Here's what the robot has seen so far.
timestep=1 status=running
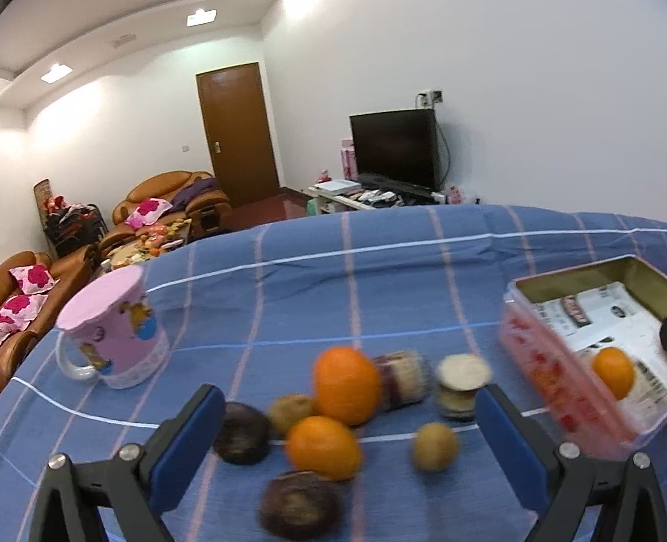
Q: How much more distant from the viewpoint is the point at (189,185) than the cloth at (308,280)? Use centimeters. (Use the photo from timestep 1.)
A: 301 cm.
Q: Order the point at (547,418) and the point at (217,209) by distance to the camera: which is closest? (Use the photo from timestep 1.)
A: The point at (547,418).
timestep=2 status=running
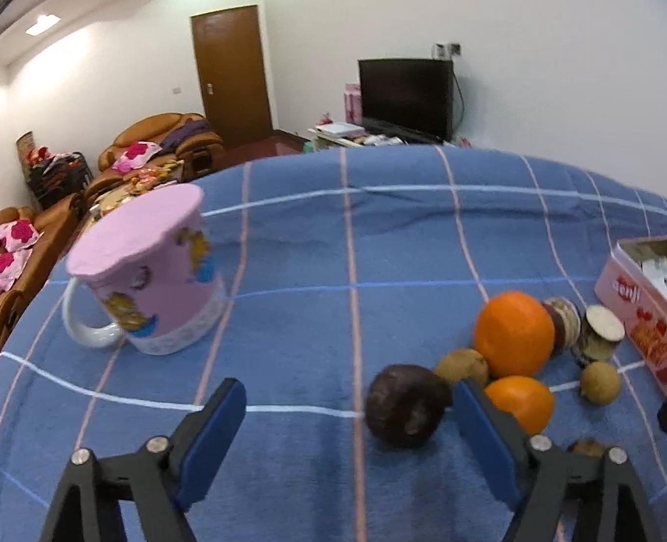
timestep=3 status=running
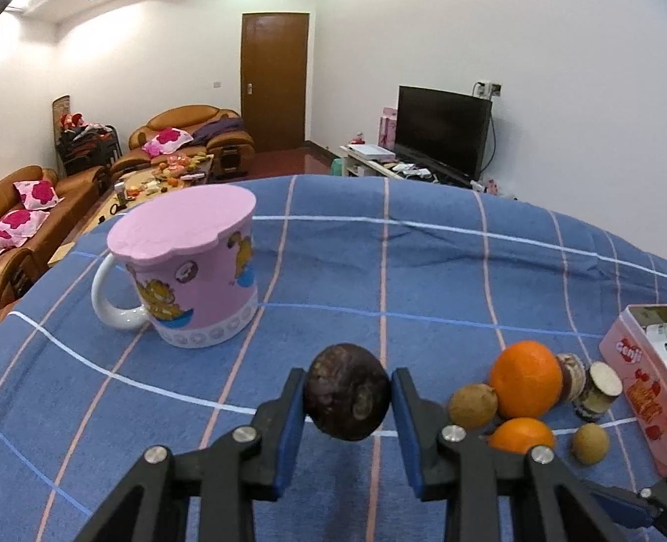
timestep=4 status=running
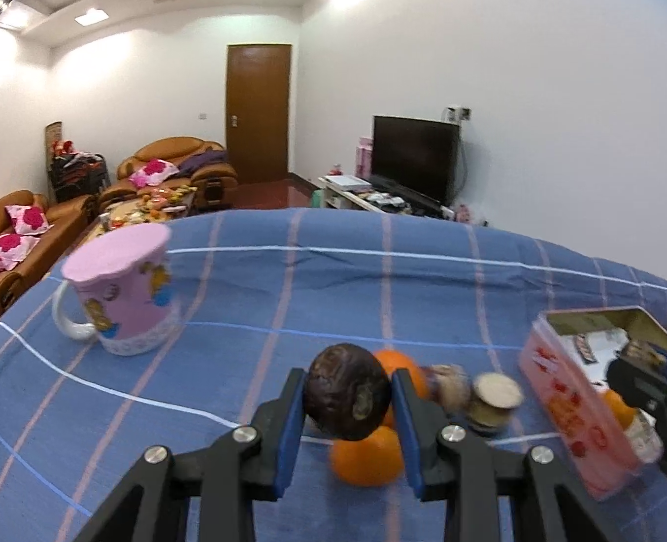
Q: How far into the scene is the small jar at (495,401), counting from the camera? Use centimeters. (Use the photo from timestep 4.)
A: 15 cm.
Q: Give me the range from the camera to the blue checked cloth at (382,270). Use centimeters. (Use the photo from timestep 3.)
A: 25 cm.
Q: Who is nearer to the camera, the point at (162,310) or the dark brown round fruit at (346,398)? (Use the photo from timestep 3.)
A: The dark brown round fruit at (346,398).
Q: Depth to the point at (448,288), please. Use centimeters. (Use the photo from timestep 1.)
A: 26 cm.
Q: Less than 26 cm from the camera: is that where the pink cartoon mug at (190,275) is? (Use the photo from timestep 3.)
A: Yes.
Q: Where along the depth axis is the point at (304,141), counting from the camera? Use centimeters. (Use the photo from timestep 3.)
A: 415 cm.
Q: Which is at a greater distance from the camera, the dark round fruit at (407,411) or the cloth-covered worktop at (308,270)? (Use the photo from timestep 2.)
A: The cloth-covered worktop.
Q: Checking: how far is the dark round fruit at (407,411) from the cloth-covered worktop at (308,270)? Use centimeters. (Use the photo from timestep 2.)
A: 13 cm.
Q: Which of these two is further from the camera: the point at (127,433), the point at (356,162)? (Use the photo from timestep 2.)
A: The point at (356,162).
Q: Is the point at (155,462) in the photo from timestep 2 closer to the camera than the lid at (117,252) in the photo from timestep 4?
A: Yes.
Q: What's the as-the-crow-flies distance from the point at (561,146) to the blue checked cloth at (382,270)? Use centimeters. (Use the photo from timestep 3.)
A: 134 cm.
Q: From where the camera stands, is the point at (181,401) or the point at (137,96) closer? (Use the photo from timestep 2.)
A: The point at (181,401).
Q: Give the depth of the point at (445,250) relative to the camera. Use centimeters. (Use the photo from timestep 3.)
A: 25 cm.
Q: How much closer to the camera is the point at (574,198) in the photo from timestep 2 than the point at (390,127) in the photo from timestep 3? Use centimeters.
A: 178 cm.
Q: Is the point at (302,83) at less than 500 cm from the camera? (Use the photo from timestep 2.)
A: Yes.
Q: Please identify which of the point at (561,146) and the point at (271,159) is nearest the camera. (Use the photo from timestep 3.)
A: The point at (561,146).
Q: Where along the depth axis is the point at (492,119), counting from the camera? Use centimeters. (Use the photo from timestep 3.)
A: 131 cm.
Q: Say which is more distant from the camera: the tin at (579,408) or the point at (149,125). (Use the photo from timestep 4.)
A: The point at (149,125).
